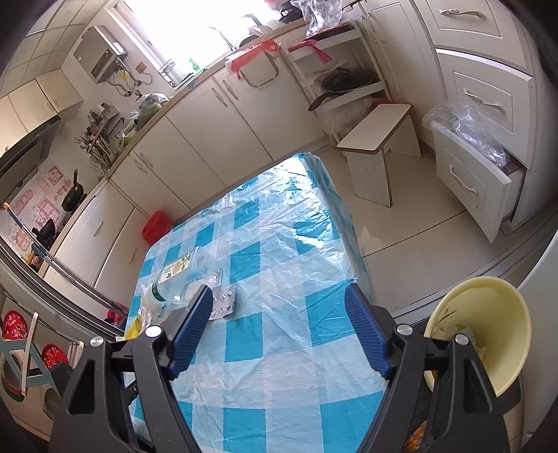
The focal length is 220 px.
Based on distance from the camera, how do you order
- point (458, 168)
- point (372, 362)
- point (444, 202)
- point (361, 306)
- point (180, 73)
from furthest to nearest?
point (180, 73)
point (444, 202)
point (458, 168)
point (361, 306)
point (372, 362)

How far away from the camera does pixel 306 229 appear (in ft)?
0.915

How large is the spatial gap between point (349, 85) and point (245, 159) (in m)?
0.764

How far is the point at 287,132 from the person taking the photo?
1.150 metres

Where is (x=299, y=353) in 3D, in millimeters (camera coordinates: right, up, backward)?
(20, -112, -180)

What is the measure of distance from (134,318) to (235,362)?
1.100 ft

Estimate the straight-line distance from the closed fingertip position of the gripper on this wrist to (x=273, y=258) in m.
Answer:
0.151

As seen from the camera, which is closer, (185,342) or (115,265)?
(185,342)

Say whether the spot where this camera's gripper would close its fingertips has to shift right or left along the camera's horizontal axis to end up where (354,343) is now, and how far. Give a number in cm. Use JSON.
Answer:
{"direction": "right", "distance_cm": 6.4}

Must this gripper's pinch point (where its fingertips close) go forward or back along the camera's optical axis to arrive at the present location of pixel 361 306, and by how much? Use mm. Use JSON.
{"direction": "back", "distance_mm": 35}

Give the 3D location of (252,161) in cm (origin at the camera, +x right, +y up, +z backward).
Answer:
(-16.5, 45.4, -128.9)

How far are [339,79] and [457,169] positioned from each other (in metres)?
0.698

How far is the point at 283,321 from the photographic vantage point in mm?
213

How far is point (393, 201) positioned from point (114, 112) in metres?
2.213

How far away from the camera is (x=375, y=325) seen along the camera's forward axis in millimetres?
79

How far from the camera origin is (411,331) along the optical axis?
0.069 m

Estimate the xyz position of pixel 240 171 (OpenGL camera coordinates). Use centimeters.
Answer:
(-25.1, 40.4, -133.4)

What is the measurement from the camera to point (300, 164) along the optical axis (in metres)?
0.390

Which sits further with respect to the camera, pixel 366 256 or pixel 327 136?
pixel 327 136

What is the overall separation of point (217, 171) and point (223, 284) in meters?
1.173

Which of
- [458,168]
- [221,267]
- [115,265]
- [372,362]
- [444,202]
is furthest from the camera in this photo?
[115,265]

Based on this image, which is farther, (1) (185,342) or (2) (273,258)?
(2) (273,258)

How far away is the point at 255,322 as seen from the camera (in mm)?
231

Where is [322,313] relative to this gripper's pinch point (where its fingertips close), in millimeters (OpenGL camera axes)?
(40, -41, -65)

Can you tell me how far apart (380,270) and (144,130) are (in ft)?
4.814

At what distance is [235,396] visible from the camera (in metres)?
0.177

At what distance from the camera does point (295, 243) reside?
0.901 feet
